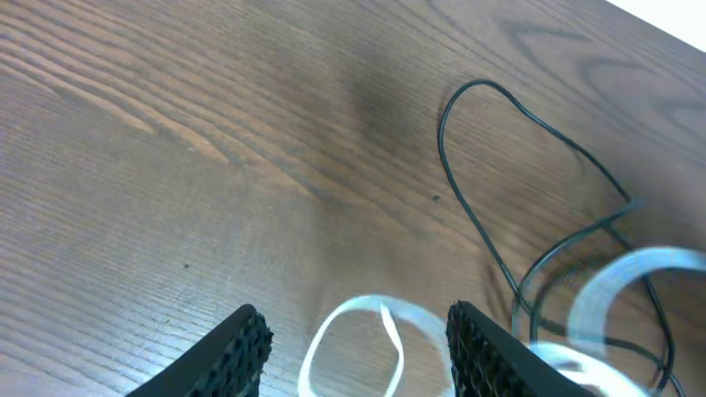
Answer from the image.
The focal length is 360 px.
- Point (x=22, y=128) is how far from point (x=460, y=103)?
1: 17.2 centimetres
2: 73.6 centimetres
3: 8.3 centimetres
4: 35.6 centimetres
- 4
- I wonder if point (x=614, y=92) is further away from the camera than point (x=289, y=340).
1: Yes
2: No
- 1
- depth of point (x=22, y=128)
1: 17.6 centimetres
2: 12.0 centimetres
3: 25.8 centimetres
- 3
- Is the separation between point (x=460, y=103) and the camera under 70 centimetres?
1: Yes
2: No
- 1
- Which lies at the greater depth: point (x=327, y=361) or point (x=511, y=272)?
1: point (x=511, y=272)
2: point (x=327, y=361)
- 1
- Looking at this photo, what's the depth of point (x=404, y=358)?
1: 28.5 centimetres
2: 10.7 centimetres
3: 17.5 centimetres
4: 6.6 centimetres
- 1
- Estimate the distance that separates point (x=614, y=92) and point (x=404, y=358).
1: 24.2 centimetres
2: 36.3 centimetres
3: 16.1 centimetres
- 2
